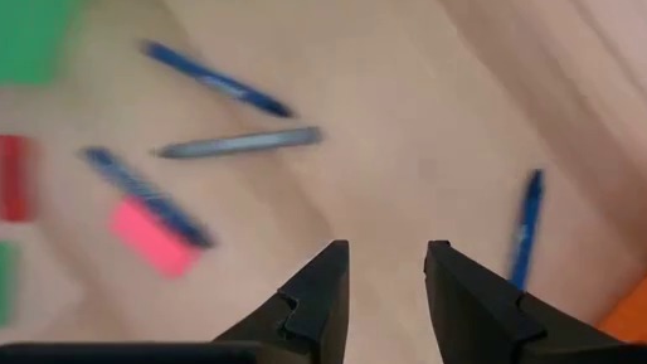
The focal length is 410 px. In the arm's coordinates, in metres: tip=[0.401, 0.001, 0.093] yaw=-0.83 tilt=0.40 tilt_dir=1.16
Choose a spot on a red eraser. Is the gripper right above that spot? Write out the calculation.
Red eraser: at (7, 178)
Going straight down, the gripper lands at: (407, 224)
Error right in the picture ≈ -0.225 m
Error up in the picture ≈ 0.023 m
Picture right, in the arm's axes = (cos(yaw), sin(yaw)) = (cos(-0.83), sin(-0.83)) = (0.675, -0.738)
Picture up, in the arm's axes = (-sin(yaw), cos(yaw)) = (0.738, 0.675)
Move = error right × picture right + error up × picture up = -0.225 × (0.675, -0.738) + 0.023 × (0.738, 0.675) = (-0.135, 0.182) m
New position = tip + move = (0.401, 0.001) + (-0.135, 0.182) = (0.266, 0.183) m
Length of the move = √((-0.135)² + 0.182²) = 0.227 m
Lined up (within 0.02 m)? 0.227 ≥ 0.02, so no
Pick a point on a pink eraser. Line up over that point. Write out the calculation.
Pink eraser: at (152, 237)
Going straight down, the gripper lands at: (407, 224)
Error right in the picture ≈ -0.137 m
Error up in the picture ≈ -0.009 m
Picture right, in the arm's axes = (cos(yaw), sin(yaw)) = (cos(-0.83), sin(-0.83)) = (0.675, -0.738)
Picture up, in the arm's axes = (-sin(yaw), cos(yaw)) = (0.738, 0.675)
Move = error right × picture right + error up × picture up = -0.137 × (0.675, -0.738) + (-0.009) × (0.738, 0.675) = (-0.099, 0.095) m
New position = tip + move = (0.401, 0.001) + (-0.099, 0.095) = (0.302, 0.096) m
Length of the move = √((-0.099)² + 0.095²) = 0.137 m
Already lined up (within 0.02 m)? 0.137 ≥ 0.02, so no
